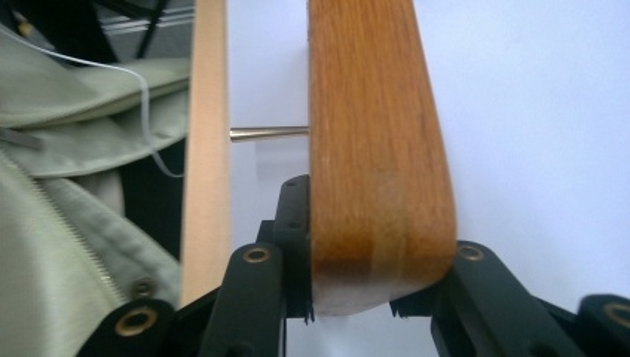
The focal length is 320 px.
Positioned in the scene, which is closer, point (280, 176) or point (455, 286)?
point (455, 286)

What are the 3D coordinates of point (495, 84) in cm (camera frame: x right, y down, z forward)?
(11.1, -5.8, 19.6)

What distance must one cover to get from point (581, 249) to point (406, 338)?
96mm

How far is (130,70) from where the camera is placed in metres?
0.270

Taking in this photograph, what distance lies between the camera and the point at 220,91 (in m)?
0.225

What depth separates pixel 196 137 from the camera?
8.49 inches

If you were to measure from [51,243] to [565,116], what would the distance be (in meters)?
0.300

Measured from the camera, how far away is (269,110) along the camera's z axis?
0.659 ft

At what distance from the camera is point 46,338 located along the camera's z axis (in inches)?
6.53

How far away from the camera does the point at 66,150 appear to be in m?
0.213

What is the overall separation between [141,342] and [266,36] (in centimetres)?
21.3

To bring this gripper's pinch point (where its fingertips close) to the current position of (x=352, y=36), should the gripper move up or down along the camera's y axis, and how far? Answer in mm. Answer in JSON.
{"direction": "up", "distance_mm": 39}

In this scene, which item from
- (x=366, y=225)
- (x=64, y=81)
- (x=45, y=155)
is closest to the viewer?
(x=366, y=225)

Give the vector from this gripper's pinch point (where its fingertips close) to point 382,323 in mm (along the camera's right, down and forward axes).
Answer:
(23, 60, 36)

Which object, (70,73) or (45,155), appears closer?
(45,155)

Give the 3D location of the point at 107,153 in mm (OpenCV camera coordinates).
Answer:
(-151, -18, 235)

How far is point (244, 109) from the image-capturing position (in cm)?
20.2

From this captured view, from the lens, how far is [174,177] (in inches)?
9.96

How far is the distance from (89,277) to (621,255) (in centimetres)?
27.5

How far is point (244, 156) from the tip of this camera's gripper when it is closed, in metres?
0.093

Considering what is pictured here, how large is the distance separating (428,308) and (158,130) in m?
0.274

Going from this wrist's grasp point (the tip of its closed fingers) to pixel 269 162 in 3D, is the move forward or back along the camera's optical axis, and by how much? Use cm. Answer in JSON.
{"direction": "forward", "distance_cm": 7.4}

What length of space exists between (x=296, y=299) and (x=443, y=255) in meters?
0.038

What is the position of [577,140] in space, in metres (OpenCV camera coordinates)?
(0.146, -0.021, 0.178)

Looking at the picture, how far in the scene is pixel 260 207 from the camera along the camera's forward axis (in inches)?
6.93

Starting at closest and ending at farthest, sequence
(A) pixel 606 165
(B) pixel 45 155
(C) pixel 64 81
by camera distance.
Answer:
(A) pixel 606 165 → (B) pixel 45 155 → (C) pixel 64 81

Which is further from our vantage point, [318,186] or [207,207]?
[207,207]
